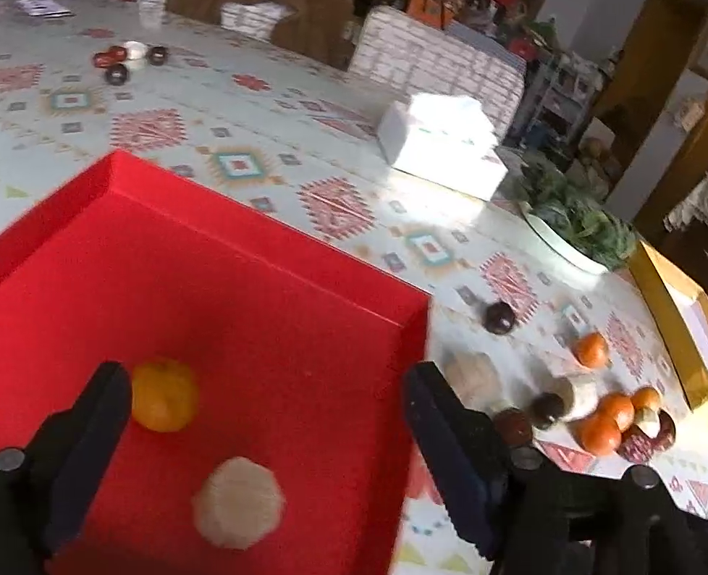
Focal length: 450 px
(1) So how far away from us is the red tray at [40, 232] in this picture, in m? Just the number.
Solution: 0.206
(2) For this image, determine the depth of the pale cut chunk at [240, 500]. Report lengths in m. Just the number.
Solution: 0.157
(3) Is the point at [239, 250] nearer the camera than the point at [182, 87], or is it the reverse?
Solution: point at [239, 250]
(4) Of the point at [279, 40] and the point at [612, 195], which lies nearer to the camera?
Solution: point at [279, 40]
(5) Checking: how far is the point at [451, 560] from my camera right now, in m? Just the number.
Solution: 0.200
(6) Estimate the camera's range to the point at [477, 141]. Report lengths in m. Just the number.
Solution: 0.497
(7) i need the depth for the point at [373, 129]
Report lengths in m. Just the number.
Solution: 0.551
